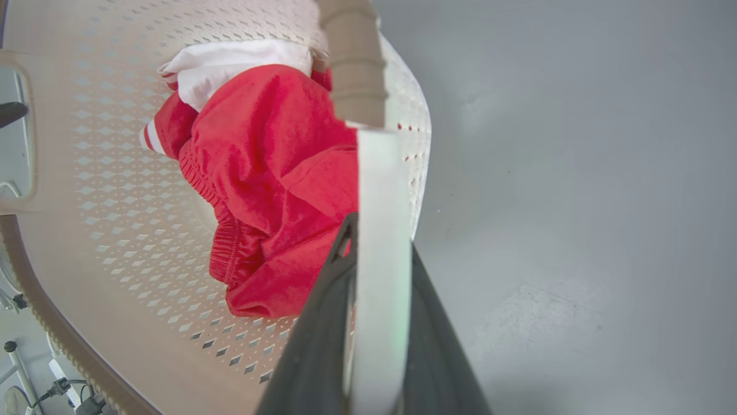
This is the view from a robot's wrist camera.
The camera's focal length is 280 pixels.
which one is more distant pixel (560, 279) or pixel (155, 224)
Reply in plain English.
Pixel (155, 224) is farther.

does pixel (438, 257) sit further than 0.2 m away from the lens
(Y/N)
Y.

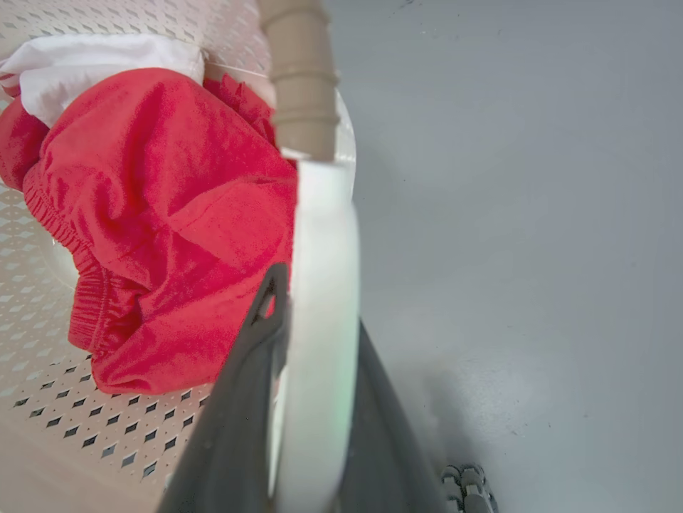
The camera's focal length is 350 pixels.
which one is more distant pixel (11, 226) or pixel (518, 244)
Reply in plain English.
Pixel (518, 244) is farther.

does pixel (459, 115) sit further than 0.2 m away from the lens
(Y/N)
Y.

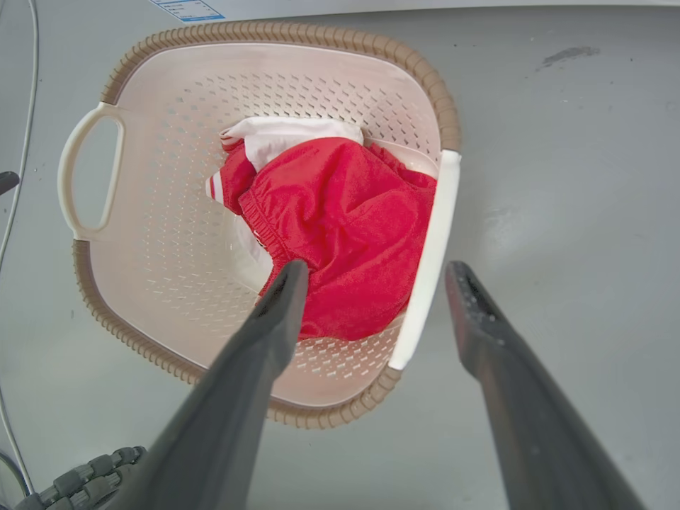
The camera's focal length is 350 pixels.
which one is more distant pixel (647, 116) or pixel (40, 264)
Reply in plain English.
Pixel (40, 264) is farther.

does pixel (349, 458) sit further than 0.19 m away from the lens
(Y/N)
Y.

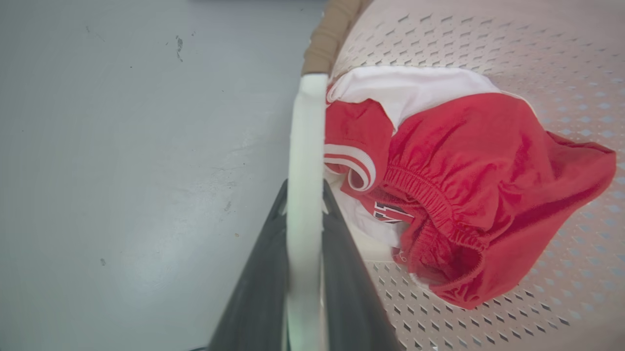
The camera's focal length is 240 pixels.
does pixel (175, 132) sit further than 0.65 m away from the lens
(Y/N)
N.

